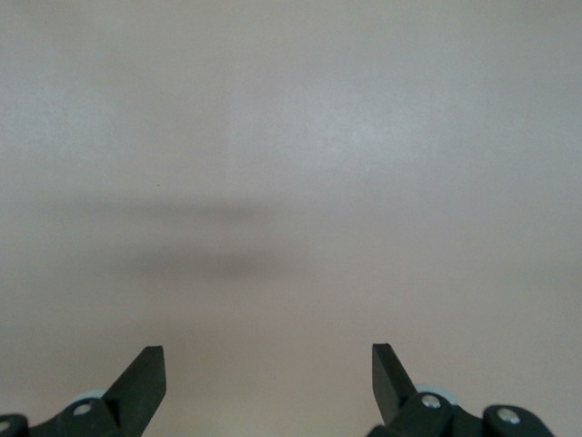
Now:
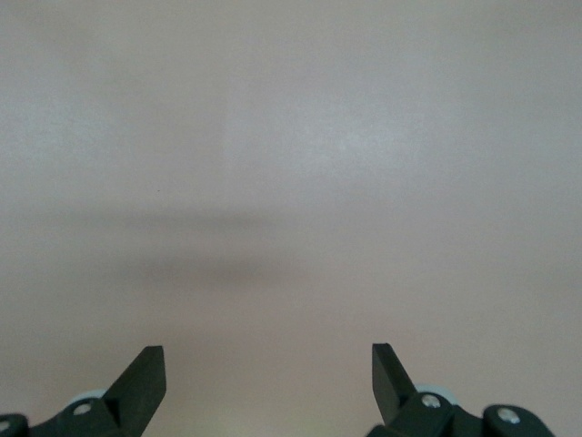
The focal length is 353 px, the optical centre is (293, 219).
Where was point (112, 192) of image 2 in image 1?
[109, 186]
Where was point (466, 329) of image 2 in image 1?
[484, 333]
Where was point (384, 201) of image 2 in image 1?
[399, 198]
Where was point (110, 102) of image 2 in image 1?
[106, 89]
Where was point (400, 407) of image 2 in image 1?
on the gripper
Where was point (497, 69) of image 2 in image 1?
[525, 55]
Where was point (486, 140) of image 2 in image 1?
[511, 132]
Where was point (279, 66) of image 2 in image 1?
[288, 51]
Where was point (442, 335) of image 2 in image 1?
[458, 340]
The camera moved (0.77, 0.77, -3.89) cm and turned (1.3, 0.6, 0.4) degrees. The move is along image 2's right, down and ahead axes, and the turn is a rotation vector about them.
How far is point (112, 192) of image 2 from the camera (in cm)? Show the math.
In image 1: (109, 186)
Lens distortion: small
Corrected for the turn = (109, 186) rotated by (-1.3, -0.6, -0.4) degrees = (104, 195)
Shift in x = 104 − 112 = -8 px, too small to triangulate
Depth by eye ≈ 60.6 cm
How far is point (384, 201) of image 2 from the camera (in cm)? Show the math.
In image 1: (399, 198)
Lens distortion: small
Corrected for the turn = (399, 198) rotated by (-1.3, -0.6, -0.4) degrees = (395, 205)
Shift in x = 395 − 384 = 11 px
Pixels from centre = 395 − 293 = 102 px
Depth = (focal length × move right − pixels from centre × move ahead) / shift = (353 × 0.77 − 102 × (-3.89)) / 11 = (271.81 − (-396.78)) / 11 = 668.59 / 11 = 60.8 cm
